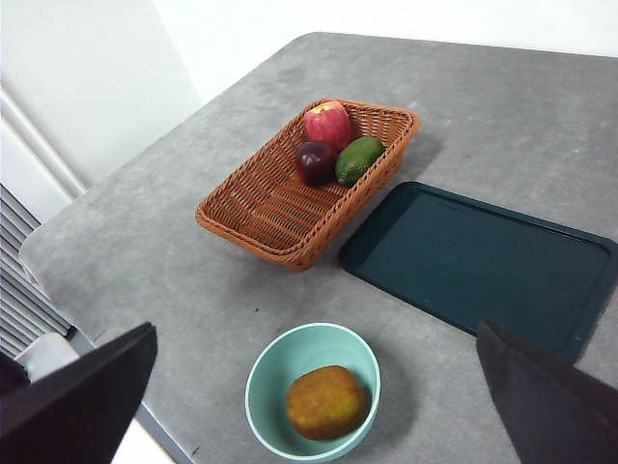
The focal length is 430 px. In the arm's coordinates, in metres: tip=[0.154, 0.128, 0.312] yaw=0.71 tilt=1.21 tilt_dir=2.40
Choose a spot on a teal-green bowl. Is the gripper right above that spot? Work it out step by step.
Teal-green bowl: pixel (310, 347)
Going straight down, the gripper lands: below the image
Gap right in the image: about -0.085 m
Gap up in the image: about 0.165 m
Image right, in the arm's axes = (cos(yaw), sin(yaw)) = (cos(0.71), sin(0.71)) = (0.758, 0.652)
Image up, in the arm's axes = (-sin(yaw), cos(yaw)) = (-0.652, 0.758)
Move = gap right * image right + gap up * image up = -0.085 * (0.758, 0.652) + 0.165 * (-0.652, 0.758) = (-0.172, 0.070) m
Goal = tip + move = (0.154, 0.128) + (-0.172, 0.070) = (-0.018, 0.198) m
Length of the move = sqrt((-0.172)^2 + 0.070^2) = 0.186 m
Lined up (within 0.02 m)? 0.186 >= 0.02, so no
